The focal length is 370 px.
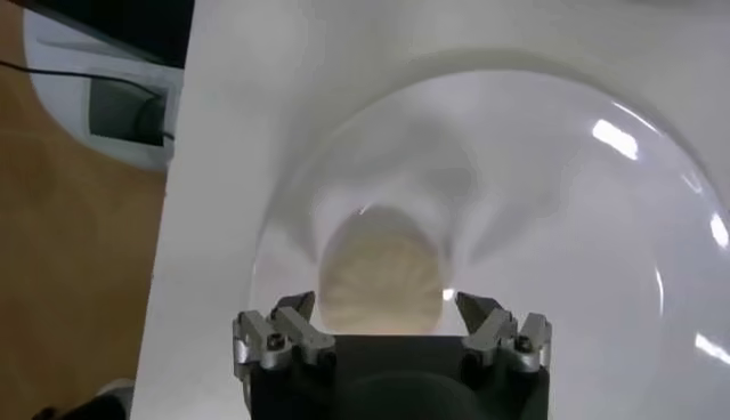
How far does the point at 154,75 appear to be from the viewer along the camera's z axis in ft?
2.496

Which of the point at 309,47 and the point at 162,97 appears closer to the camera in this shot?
the point at 309,47

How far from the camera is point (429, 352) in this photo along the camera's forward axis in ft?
0.498

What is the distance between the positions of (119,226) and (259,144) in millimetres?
1006

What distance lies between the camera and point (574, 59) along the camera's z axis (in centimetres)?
25.4

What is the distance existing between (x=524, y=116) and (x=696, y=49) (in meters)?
0.133

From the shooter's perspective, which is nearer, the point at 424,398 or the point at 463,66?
the point at 424,398

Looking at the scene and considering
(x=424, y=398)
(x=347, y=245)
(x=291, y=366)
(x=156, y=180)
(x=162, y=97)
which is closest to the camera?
(x=424, y=398)

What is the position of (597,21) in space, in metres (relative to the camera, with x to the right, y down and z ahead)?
(0.156, -0.130, 0.253)

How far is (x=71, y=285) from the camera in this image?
1.054 m

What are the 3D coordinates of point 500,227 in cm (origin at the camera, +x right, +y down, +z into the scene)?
(8.9, 1.1, 25.3)

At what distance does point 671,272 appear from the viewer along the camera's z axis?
248mm

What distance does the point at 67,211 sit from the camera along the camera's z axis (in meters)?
1.048

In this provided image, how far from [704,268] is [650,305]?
1.57 inches

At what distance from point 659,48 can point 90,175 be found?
1262mm

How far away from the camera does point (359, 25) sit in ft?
0.848

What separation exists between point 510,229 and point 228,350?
21.5cm

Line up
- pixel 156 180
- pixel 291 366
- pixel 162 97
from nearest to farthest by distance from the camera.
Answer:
pixel 291 366 < pixel 162 97 < pixel 156 180

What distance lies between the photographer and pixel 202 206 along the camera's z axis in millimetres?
264

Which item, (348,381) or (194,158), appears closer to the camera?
(348,381)

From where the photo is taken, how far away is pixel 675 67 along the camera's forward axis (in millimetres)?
252

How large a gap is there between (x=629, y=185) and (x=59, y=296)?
1.355 m

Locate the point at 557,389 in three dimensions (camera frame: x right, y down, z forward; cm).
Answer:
(13.0, 12.3, 25.7)
